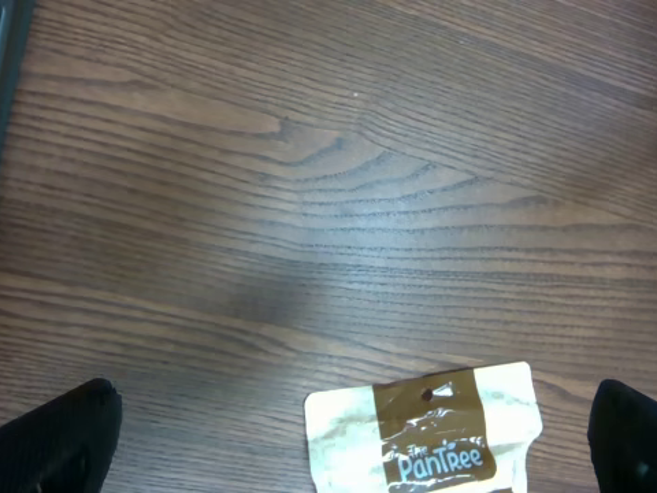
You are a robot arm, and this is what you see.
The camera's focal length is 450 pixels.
Which of pixel <19, 121> and pixel <652, 449> is at the greater distance from the camera? Answer in JSON.
Answer:
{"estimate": "pixel <19, 121>"}
Depth estimate for pixel <294, 163>, please. Give it in millimeters. Answer in JSON.
Answer:
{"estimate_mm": 272}
Could you estimate how far pixel <201, 351> is from the camera in millimeters? Answer in JSON.
Answer:
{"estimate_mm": 264}
How do pixel <612, 459> and pixel <175, 234> compare, which is closer to the camera? Answer in JSON.
Answer:
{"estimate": "pixel <612, 459>"}
How far is pixel <201, 351> to pixel <19, 121> in millimeters? Answer in JSON.
Answer:
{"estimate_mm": 161}
How far do you reckon pixel <294, 163> is from pixel <612, 459> in millimeters? Answer in JSON.
Answer:
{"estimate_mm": 225}
